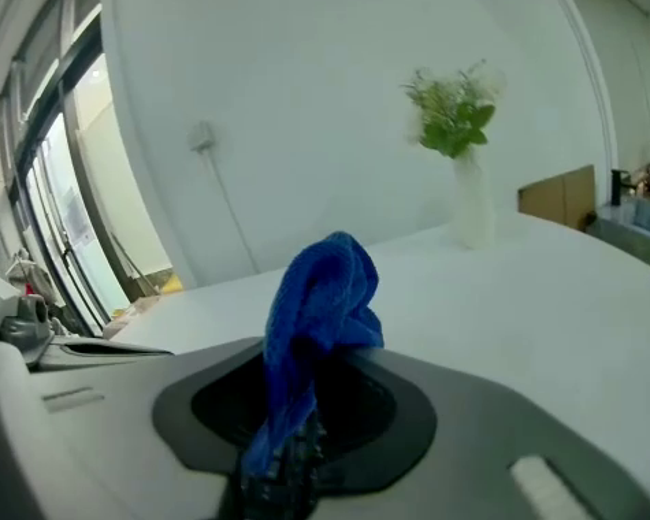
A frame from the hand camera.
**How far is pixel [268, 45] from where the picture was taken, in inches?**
16.9 in

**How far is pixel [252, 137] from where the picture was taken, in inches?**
22.1 in

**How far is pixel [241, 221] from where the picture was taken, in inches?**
26.6 in

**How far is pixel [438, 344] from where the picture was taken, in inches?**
8.5 in

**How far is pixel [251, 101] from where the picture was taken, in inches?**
20.2 in

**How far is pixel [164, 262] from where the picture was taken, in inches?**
44.0 in

